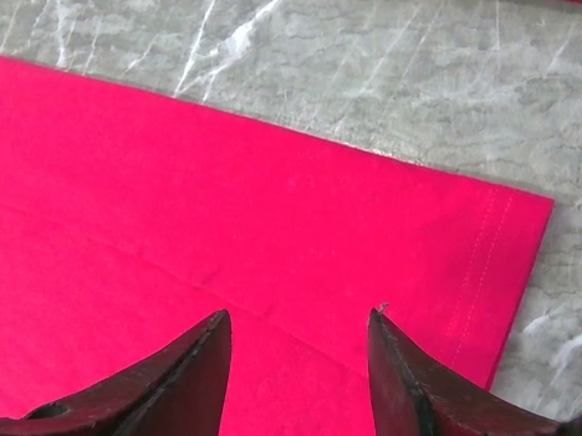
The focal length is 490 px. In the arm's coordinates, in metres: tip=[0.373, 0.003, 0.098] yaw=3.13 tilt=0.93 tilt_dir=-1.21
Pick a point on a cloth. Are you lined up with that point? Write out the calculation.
Cloth: pixel (219, 205)
Where the gripper would land if lowered vertically: (386, 298)
Offset right in the picture: about -0.092 m
Offset up in the picture: about 0.045 m
Picture right, in the arm's axes = (cos(yaw), sin(yaw)) = (cos(3.13), sin(3.13)) = (-1.000, 0.012)
Picture up, in the arm's axes = (-sin(yaw), cos(yaw)) = (-0.012, -1.000)
Move = offset right * picture right + offset up * picture up = -0.092 * (-1.000, 0.012) + 0.045 * (-0.012, -1.000) = (0.091, -0.046) m
Goal = tip + move = (0.373, 0.003) + (0.091, -0.046) = (0.464, -0.043) m
Length of the move = sqrt(0.091^2 + (-0.046)^2) = 0.102 m
Lined up (within 0.02 m)? 0.102 >= 0.02, so no
